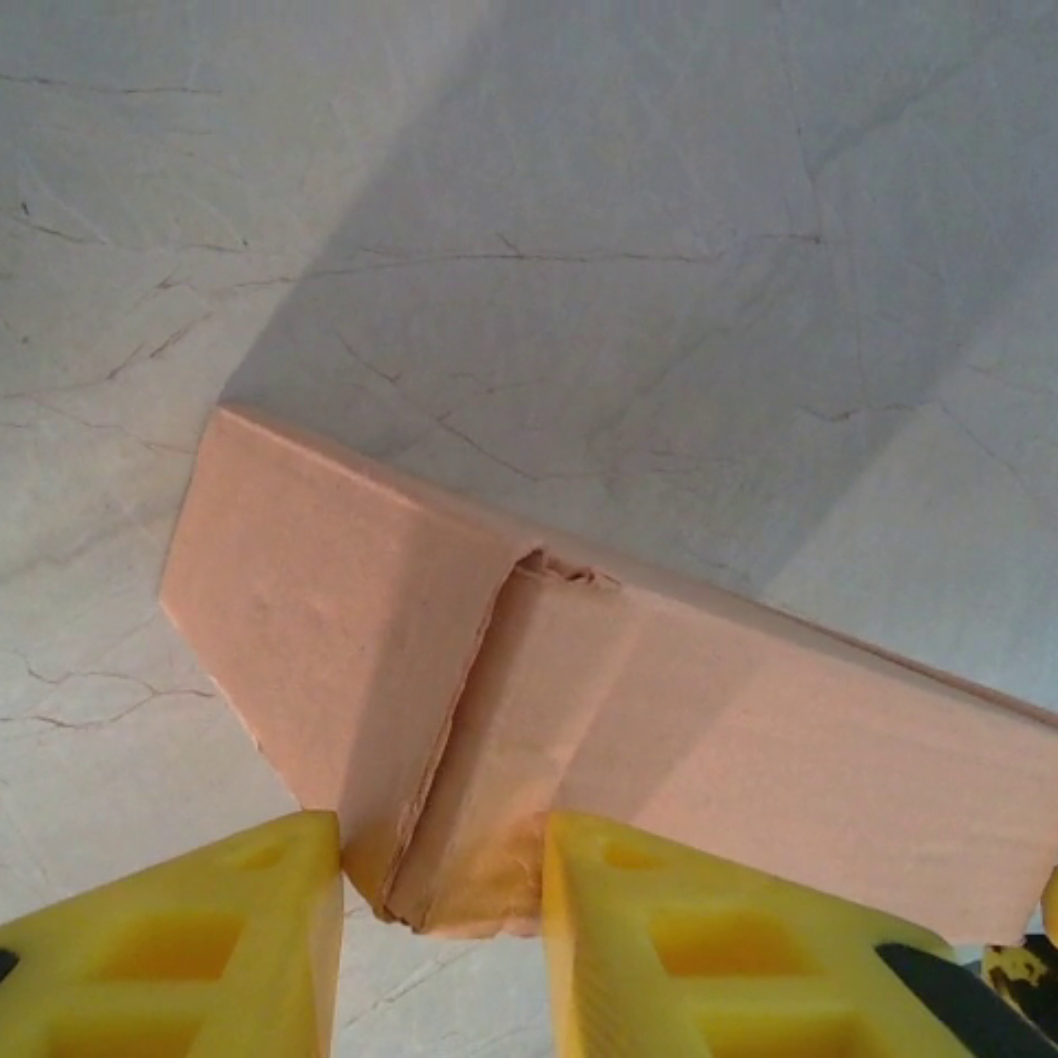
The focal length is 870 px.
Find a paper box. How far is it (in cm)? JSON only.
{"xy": [448, 671], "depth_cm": 8.6}
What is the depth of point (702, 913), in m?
0.07
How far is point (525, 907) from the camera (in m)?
0.09
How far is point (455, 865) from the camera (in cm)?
8.6
